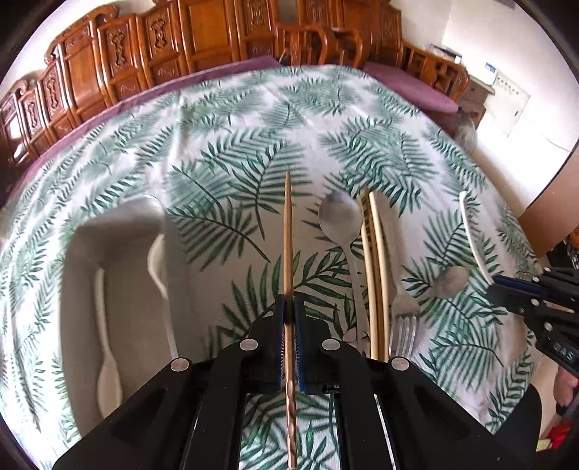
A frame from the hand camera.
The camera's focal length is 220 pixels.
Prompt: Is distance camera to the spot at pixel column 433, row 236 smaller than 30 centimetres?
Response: yes

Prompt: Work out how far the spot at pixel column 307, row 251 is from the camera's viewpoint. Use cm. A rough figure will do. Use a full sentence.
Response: From the lens, the spot at pixel column 307, row 251 is about 20 centimetres away.

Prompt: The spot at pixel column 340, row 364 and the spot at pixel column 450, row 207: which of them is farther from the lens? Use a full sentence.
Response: Measured from the camera, the farther of the spot at pixel column 340, row 364 and the spot at pixel column 450, row 207 is the spot at pixel column 450, row 207.

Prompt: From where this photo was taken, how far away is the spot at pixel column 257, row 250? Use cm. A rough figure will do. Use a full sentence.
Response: The distance from the camera to the spot at pixel column 257, row 250 is 20 centimetres.

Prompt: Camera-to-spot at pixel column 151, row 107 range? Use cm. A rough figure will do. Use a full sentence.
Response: The picture puts the spot at pixel column 151, row 107 at a depth of 36 centimetres.

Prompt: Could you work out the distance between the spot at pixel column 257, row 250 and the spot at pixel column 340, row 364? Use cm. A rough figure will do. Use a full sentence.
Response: A string stretched from the spot at pixel column 257, row 250 to the spot at pixel column 340, row 364 would measure 14 centimetres.

